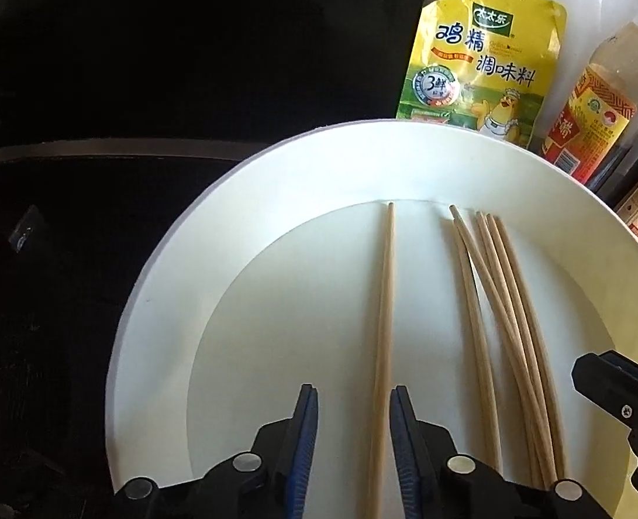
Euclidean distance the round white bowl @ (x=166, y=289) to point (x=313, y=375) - 0.08 metres.
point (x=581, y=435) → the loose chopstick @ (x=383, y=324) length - 0.13 metres.
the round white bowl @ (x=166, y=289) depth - 0.13 metres.
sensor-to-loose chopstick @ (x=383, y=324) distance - 0.18 metres.
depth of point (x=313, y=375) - 0.16 metres.
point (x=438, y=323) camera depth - 0.18 metres.
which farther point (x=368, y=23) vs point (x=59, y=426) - Point (x=368, y=23).
